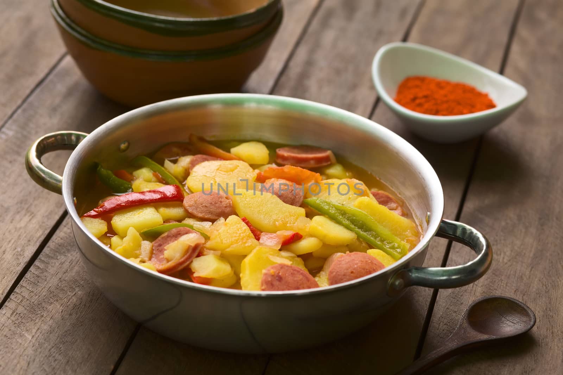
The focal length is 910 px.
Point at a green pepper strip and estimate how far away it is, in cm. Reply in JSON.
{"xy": [361, 226], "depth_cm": 55.1}
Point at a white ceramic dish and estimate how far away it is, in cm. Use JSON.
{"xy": [448, 70], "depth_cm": 78.2}
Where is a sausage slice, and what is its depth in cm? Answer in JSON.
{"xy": [286, 278], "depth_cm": 49.1}
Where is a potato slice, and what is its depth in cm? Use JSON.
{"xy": [267, 211], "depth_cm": 55.3}
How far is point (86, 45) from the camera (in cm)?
67.4
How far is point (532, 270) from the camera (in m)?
0.604
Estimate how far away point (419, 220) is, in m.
0.584
